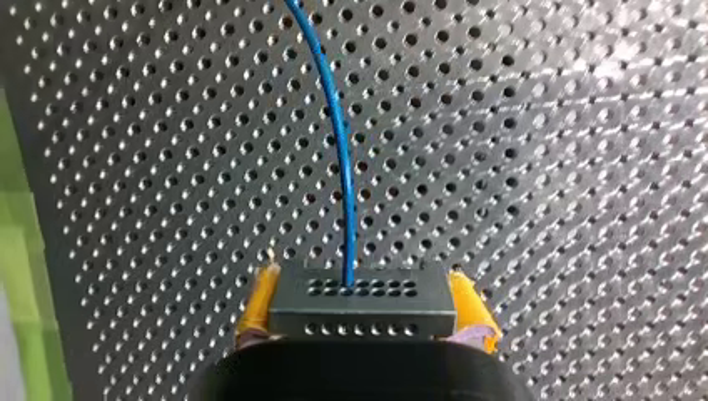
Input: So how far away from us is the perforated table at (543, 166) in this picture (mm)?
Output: 337 millimeters
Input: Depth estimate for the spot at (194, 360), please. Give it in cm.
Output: 40.3 centimeters
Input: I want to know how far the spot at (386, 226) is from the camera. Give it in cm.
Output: 35.9 centimeters
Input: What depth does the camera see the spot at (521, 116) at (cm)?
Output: 33.1 centimeters
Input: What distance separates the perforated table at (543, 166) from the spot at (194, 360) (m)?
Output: 0.302 meters
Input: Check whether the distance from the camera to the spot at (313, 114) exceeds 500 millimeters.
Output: no
